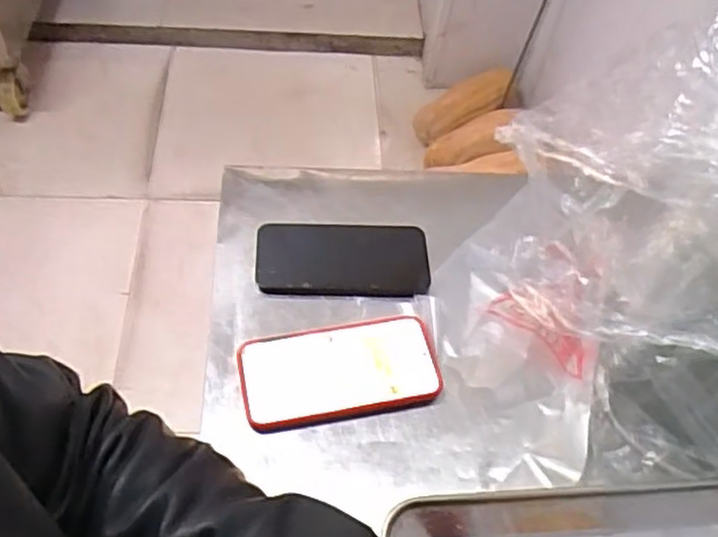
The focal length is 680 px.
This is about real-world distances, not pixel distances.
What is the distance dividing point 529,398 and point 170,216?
1.22m

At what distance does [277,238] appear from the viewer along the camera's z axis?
2.088 feet

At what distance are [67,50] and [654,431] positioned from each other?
6.178 feet

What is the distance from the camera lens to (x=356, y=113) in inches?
68.51

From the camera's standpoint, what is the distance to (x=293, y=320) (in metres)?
0.59

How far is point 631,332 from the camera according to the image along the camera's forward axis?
42.8 centimetres

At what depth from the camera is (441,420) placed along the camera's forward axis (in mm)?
565

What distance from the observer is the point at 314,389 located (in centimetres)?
54.8

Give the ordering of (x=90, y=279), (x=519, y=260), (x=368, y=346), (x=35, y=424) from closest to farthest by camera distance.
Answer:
(x=35, y=424)
(x=519, y=260)
(x=368, y=346)
(x=90, y=279)

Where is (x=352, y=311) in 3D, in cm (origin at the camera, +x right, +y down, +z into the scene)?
(-0.6, 3.9, 60.4)

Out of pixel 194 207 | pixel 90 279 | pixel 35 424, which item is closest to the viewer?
pixel 35 424

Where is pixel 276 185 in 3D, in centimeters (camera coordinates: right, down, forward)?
(-8.3, -8.3, 68.0)

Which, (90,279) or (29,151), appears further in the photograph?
(29,151)

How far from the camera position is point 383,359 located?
56.5 centimetres

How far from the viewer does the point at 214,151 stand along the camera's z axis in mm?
1704

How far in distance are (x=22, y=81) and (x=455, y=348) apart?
5.011 ft

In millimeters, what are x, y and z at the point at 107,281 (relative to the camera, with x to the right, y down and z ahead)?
(-553, 28, 1479)

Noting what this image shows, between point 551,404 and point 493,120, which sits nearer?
point 551,404

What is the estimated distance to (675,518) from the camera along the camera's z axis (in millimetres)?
406

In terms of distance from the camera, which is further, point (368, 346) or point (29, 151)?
point (29, 151)

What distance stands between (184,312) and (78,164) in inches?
19.90

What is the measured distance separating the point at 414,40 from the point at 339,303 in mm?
1495

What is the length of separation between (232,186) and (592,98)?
386mm
